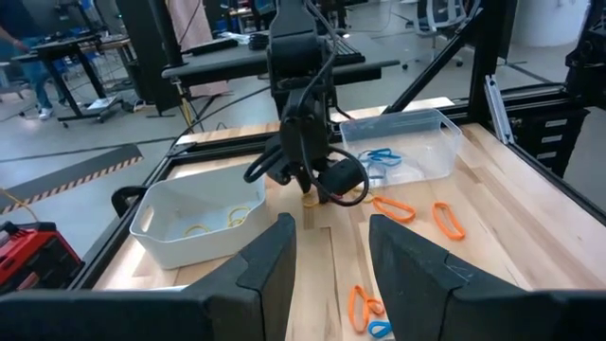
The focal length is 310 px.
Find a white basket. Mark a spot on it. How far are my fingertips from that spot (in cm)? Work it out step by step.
Where the fingertips would meet: pixel (334, 227), depth ≈ 11.0 cm
White basket: pixel (190, 200), depth ≈ 54.7 cm
Forward = object depth − fingertip depth = 54.7 − 11.0 = 43.7 cm
Right of the fingertips ≈ -21.5 cm
Down from the fingertips ≈ 2.9 cm
Distance = √(forward² + right² + down²) = √(43.7² + (-21.5)² + 2.9²) = 48.8 cm
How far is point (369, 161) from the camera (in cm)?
59.9
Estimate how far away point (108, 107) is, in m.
4.03
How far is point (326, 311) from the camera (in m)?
0.36
